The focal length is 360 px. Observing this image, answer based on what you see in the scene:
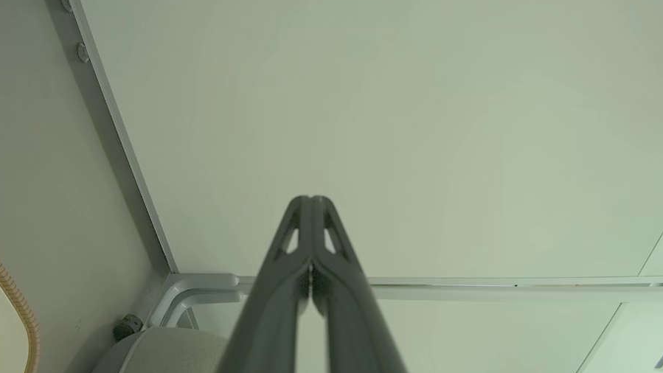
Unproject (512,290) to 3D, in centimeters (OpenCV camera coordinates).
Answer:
(44.0, 25.3, 91.2)

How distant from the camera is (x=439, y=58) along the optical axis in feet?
2.01

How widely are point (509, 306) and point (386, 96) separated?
2.112ft

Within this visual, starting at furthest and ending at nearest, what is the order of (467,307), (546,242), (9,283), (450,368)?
(450,368), (467,307), (546,242), (9,283)

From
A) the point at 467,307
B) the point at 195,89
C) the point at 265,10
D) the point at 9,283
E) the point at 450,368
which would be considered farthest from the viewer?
the point at 450,368

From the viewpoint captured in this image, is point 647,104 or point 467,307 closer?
point 647,104

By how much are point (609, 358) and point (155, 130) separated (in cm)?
133.5

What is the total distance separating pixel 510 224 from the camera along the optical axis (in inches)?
31.53

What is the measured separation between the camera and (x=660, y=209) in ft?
2.51

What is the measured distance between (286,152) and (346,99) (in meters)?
0.16

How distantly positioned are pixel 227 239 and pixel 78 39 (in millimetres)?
522

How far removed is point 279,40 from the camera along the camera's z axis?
601mm

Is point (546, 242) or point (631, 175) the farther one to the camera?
point (546, 242)

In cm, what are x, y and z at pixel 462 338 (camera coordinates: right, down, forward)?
(35.7, 41.8, 101.2)

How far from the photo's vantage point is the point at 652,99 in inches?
24.91

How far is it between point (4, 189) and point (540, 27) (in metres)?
0.87

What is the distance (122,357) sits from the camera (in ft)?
2.13

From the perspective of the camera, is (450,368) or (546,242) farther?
(450,368)

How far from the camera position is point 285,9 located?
0.57 meters

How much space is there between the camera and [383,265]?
0.89m

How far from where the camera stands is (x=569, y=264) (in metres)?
0.86

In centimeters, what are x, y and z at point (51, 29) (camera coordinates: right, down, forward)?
(-50.2, -28.5, 59.1)

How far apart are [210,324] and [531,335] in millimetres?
886
